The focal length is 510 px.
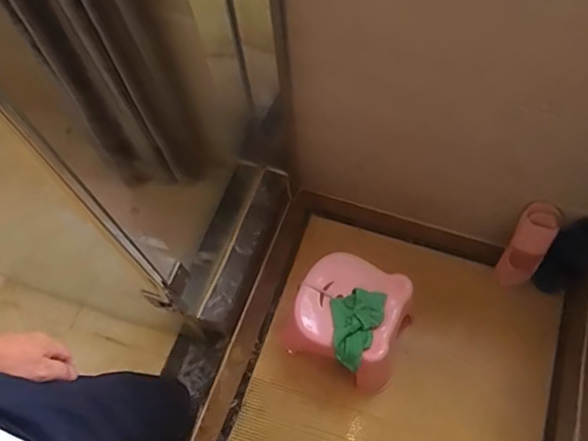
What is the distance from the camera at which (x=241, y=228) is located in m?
1.38

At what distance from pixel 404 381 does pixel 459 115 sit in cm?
71.1

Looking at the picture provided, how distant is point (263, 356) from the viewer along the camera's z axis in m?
1.37

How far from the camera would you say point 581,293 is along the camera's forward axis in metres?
1.36

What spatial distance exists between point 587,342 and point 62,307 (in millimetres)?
1479

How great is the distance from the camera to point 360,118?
132.0 centimetres

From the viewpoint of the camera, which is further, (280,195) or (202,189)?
(202,189)

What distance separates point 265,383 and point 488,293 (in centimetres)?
67.2

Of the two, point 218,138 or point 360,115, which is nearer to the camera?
point 360,115

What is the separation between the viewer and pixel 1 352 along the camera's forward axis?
562 millimetres

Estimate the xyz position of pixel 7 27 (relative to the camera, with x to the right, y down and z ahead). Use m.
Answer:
(-0.776, -0.518, 1.525)

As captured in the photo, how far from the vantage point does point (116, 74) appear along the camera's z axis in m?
1.31

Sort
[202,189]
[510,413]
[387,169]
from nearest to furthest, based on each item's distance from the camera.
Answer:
[510,413]
[387,169]
[202,189]

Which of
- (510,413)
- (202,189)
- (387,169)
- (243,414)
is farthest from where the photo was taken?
(202,189)

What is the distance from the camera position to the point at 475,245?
4.892ft

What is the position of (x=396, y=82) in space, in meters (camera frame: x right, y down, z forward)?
(0.244, -0.319, 1.212)

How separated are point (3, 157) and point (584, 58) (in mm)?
1530

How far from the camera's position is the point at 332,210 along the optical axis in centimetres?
157.2

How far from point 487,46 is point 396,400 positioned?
88.6 centimetres

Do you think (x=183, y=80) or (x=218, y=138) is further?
(x=218, y=138)

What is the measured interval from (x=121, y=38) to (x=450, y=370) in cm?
114.0

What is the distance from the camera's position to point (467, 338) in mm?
1335

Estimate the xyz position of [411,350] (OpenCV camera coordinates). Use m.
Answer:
(0.330, 0.365, 1.366)
